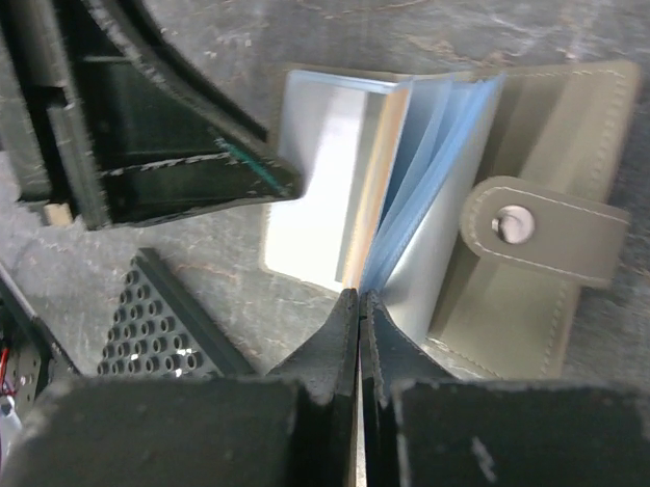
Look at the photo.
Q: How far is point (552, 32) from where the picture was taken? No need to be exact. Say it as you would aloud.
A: Fifteen centimetres
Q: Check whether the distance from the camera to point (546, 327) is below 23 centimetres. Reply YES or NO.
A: YES
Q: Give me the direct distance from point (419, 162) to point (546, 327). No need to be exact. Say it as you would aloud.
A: Seven centimetres
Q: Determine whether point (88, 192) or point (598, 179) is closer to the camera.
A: Point (598, 179)
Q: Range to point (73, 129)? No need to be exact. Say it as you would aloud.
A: Sixteen centimetres
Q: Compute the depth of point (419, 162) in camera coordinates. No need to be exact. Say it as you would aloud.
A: Fifteen centimetres
